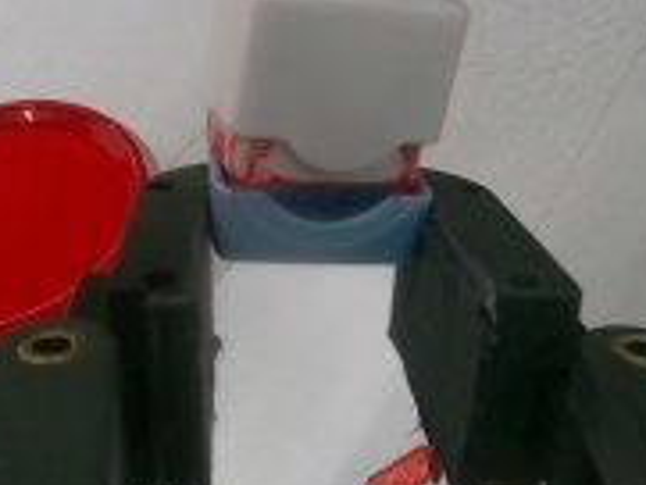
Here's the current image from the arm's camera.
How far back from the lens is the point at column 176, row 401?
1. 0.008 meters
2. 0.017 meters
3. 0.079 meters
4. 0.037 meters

3.

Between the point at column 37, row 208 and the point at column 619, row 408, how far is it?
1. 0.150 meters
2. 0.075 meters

1.

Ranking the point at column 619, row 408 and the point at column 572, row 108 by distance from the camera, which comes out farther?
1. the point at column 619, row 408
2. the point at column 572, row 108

2.

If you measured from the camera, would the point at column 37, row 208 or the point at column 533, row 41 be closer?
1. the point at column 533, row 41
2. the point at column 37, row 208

2.

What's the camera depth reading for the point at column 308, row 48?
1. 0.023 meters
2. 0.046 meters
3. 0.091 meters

3.

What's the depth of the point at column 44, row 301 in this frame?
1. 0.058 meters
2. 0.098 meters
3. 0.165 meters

3.

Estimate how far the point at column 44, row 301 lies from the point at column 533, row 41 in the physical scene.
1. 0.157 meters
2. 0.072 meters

1.

